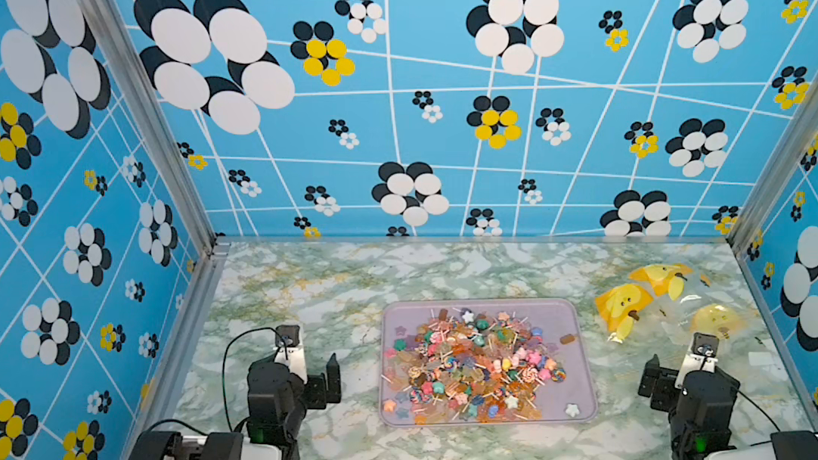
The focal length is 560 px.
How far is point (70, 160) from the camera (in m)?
0.84
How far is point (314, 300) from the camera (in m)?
1.13
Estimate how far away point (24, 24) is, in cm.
72.8
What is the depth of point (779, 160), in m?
1.08
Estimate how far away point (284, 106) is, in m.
1.03
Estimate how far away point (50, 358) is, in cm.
79.0
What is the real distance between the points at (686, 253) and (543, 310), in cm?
36.0
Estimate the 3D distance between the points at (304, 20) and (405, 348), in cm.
58.4
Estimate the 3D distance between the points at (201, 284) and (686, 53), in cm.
104.0
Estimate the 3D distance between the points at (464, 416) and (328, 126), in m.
0.59
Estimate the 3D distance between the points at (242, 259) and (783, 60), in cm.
109.3
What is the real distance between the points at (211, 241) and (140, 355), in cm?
32.1
